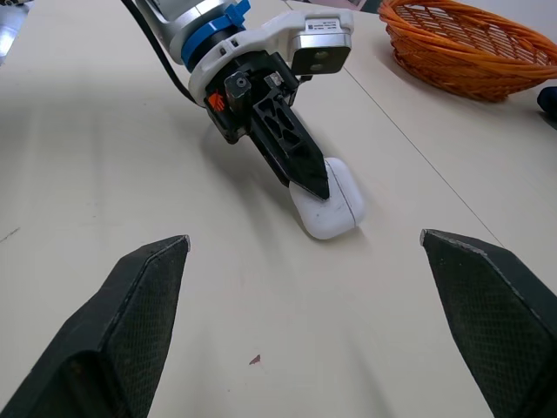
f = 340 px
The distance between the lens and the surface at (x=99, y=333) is 5.8 cm.
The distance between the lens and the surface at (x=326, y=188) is 23.7 cm.
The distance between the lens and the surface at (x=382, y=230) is 26.8 cm.
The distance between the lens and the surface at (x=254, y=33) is 22.2 cm.
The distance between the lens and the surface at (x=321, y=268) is 22.8 cm.
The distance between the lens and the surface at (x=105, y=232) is 20.9 cm.
